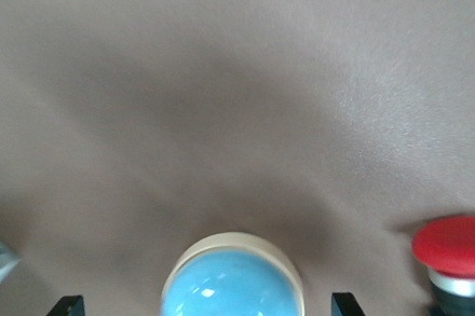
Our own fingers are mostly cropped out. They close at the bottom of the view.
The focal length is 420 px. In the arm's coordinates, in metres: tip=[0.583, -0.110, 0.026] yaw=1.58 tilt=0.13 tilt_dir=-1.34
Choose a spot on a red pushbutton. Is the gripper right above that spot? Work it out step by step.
Red pushbutton: at (464, 247)
Spot straight below the gripper: (208, 301)
Offset right in the image ≈ 0.094 m
Offset up in the image ≈ 0.025 m
Image right, in the arm's axes = (cos(yaw), sin(yaw)) = (cos(1.58), sin(1.58)) = (-0.009, 1.000)
Image up, in the arm's axes = (-sin(yaw), cos(yaw)) = (-1.000, -0.009)
Move = offset right × image right + offset up × image up = 0.094 × (-0.009, 1.000) + 0.025 × (-1.000, -0.009) = (-0.026, 0.094) m
New position = tip + move = (0.583, -0.110) + (-0.026, 0.094) = (0.557, -0.016) m
Distance to move = √((-0.026)² + 0.094²) = 0.098 m
Lined up (within 0.02 m)? 0.098 ≥ 0.02, so no
